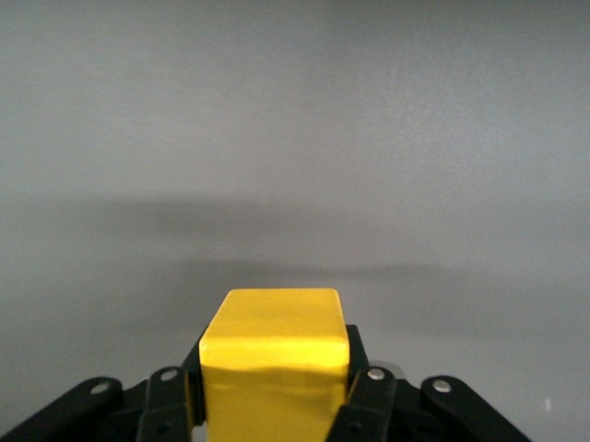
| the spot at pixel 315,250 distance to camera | 0.27 meters |
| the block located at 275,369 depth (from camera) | 0.11 meters |
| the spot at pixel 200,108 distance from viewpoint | 0.25 meters |
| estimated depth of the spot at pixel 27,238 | 0.28 meters |
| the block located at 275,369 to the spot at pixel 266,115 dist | 0.19 meters |
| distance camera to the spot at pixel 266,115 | 0.25 meters |
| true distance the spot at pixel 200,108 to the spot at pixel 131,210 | 0.09 meters |
